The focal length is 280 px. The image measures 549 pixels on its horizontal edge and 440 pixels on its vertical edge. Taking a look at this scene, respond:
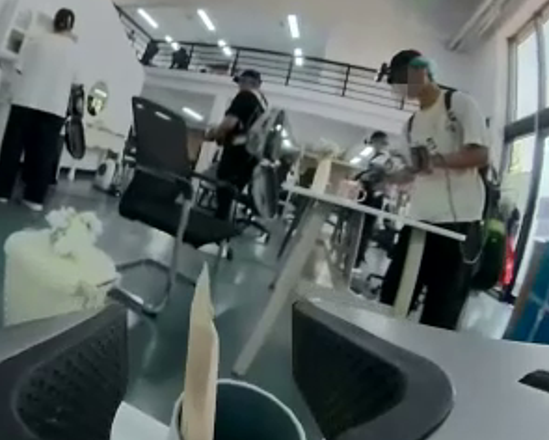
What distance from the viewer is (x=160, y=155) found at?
1.335 meters

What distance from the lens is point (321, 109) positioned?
5620mm

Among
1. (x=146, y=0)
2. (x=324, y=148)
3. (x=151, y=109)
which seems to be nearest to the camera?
(x=151, y=109)

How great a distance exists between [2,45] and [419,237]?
3.494 m

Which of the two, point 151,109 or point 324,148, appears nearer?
point 151,109

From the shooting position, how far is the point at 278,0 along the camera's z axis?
5.356 meters

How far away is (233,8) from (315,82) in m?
2.748

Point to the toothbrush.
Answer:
(201, 358)

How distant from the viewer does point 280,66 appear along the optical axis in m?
6.097

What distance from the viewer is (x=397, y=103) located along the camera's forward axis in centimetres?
558.0

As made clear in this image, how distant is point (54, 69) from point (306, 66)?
211.26 inches

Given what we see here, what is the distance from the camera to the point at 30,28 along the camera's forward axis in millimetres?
1751

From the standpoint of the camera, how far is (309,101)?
5.609 m

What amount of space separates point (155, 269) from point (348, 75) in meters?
5.727

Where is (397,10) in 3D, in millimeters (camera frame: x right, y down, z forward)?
(2948, -4384, 5111)

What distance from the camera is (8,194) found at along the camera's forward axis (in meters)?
1.556

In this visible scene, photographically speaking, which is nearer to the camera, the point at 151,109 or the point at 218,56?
the point at 151,109

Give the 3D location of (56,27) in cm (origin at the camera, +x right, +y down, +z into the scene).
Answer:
(-167.0, -150.1, 144.2)
